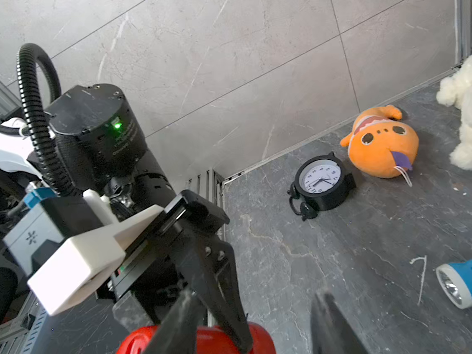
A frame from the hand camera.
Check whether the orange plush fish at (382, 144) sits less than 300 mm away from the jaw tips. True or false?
false
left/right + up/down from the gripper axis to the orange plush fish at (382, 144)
210 mm to the right; 128 mm down
